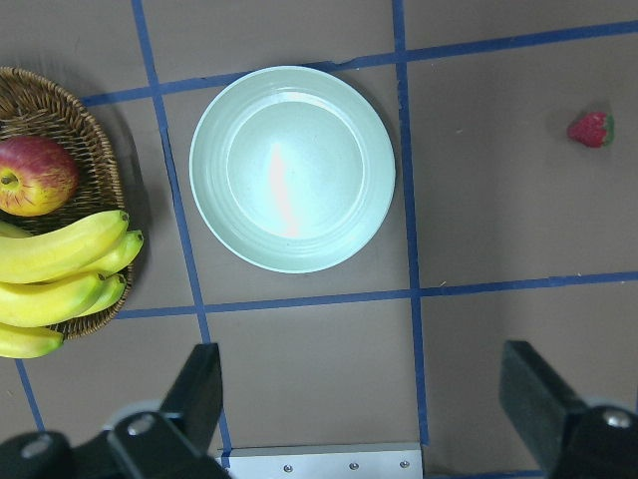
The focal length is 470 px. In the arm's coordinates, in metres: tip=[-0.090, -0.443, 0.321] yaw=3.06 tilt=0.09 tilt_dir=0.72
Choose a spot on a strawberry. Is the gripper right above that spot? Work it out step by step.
Strawberry: pixel (592, 130)
Spot straight below the gripper: (366, 191)
Gap right in the picture: about 0.198 m
Gap up in the picture: about 0.056 m
Picture right, in the arm's axes = (cos(yaw), sin(yaw)) = (cos(3.06), sin(3.06)) = (-0.997, 0.082)
Picture up, in the arm's axes = (-sin(yaw), cos(yaw)) = (-0.082, -0.997)
Move = gap right * picture right + gap up * picture up = 0.198 * (-0.997, 0.082) + 0.056 * (-0.082, -0.997) = (-0.202, -0.040) m
Target = tip + move = (-0.090, -0.443) + (-0.202, -0.040) = (-0.292, -0.483) m
Length of the move = sqrt((-0.202)^2 + (-0.040)^2) = 0.206 m
Lined up (within 0.02 m)? 0.206 >= 0.02, so no
